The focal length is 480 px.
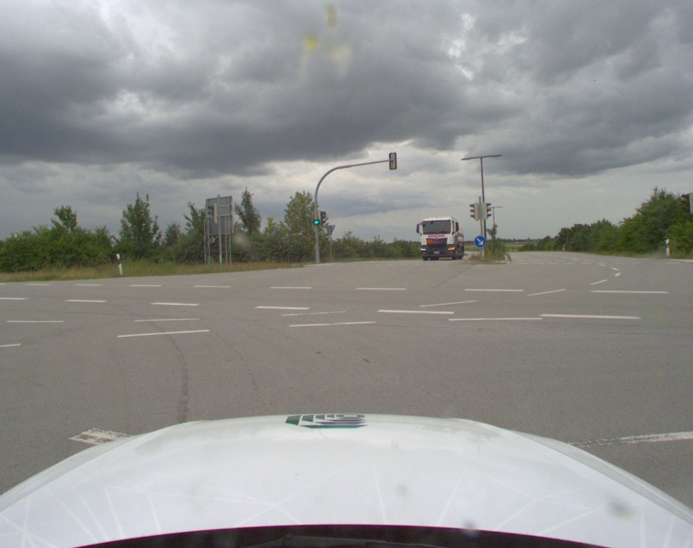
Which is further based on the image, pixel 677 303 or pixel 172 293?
pixel 172 293

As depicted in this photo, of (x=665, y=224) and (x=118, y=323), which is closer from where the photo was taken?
(x=118, y=323)

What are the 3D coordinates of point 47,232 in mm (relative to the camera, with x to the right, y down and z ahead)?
(-19814, -2698, 30728)

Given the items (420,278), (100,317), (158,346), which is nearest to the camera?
(158,346)

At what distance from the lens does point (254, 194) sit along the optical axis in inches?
1424

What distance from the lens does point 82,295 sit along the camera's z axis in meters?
14.4

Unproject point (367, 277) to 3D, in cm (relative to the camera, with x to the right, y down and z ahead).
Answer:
(71, 9, 1744)

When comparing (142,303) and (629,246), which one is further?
(629,246)

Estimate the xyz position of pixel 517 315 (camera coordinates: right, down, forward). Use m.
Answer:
(2.93, 0.69, 8.68)

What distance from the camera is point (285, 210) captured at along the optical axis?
3669 cm

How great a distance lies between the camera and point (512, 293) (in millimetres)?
11845

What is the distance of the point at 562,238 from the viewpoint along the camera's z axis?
81882mm

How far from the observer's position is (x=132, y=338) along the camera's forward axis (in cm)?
761

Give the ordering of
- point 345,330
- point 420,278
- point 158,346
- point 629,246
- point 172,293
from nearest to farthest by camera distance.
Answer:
1. point 158,346
2. point 345,330
3. point 172,293
4. point 420,278
5. point 629,246

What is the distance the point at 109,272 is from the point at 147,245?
10.9m

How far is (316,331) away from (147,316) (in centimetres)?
426

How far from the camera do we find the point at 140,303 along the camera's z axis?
40.0ft

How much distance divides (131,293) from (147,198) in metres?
22.0

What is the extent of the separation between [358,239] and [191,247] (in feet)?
53.4

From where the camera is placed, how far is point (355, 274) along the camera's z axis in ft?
63.3

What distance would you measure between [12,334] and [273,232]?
26.1 metres

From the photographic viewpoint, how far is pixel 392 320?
8.77 meters

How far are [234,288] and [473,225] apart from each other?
14.3 metres
